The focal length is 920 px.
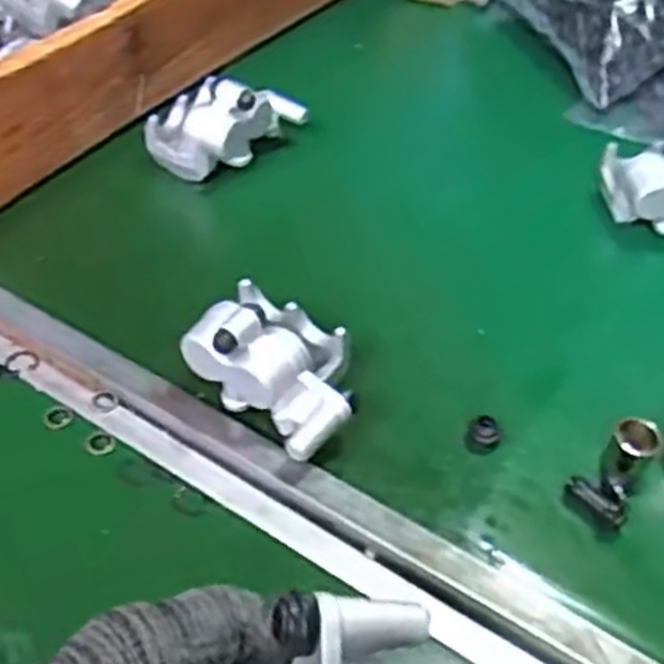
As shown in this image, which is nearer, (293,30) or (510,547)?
(510,547)

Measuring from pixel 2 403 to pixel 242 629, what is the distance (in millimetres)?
282

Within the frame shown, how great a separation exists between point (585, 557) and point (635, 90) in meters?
0.456

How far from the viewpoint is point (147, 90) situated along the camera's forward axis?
69.5cm

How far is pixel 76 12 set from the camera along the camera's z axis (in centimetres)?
67.2

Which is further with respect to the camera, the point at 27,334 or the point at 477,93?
the point at 477,93

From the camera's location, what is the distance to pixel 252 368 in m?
0.474

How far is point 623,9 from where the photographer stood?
0.719m

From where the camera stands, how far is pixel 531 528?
46.6cm

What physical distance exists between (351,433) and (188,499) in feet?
0.308

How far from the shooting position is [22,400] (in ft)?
1.697

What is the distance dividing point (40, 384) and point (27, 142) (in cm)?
19.2

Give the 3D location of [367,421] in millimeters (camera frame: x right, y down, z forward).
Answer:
(19, 49, 508)

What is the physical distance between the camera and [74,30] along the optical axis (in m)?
0.631

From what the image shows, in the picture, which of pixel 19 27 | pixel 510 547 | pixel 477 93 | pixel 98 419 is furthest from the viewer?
pixel 477 93

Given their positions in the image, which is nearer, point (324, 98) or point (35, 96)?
point (35, 96)

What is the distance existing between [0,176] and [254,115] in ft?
0.578

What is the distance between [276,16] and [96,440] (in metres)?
0.435

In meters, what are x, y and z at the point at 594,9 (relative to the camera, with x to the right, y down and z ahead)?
(0.209, -0.256, 0.730)

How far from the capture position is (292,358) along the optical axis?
0.481m

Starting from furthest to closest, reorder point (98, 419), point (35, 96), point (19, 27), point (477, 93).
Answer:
point (477, 93) > point (19, 27) > point (35, 96) > point (98, 419)

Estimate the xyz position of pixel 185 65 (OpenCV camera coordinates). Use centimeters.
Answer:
(-11.5, -21.0, 72.2)

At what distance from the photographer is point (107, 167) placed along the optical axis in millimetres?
674
